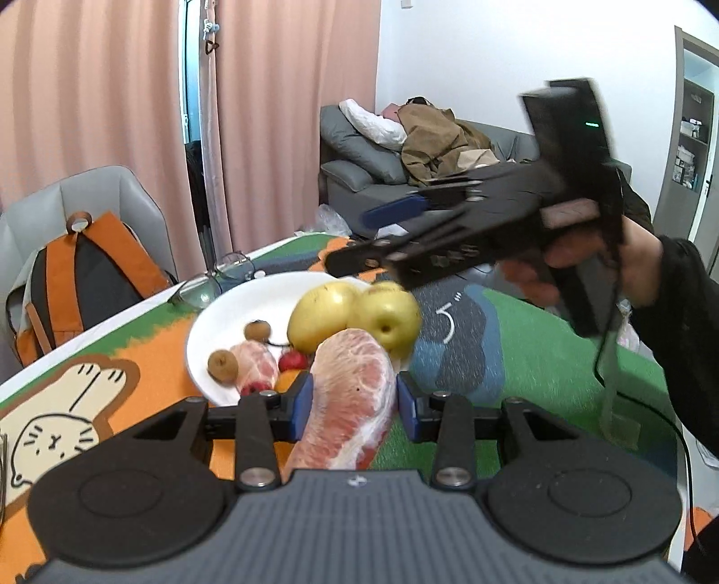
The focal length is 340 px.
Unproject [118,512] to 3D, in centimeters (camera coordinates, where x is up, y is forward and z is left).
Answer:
(-3.7, 3.7, 4.0)

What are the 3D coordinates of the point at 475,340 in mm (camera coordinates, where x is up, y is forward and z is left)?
(-48, 334, -126)

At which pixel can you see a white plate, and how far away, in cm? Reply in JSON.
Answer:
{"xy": [233, 315], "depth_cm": 31.4}

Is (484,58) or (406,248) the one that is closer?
(406,248)

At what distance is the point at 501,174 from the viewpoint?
20.4 centimetres

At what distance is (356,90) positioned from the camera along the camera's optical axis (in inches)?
78.91

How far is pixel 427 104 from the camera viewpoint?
205.2 centimetres

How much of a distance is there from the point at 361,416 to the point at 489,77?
2380 millimetres

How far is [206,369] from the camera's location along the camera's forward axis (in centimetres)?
24.9

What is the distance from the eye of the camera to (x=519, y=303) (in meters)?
0.391

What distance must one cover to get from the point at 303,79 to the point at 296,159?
1.569 ft

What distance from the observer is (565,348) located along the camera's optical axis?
1.044 ft

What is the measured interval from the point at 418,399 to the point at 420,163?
1975 millimetres

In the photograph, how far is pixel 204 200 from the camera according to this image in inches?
57.96

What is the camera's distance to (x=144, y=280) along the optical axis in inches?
20.84

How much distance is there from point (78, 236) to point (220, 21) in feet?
4.189

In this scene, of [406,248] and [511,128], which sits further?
[511,128]

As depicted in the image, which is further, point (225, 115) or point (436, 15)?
point (436, 15)

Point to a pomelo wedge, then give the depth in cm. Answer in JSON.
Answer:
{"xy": [355, 391], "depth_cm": 13.0}
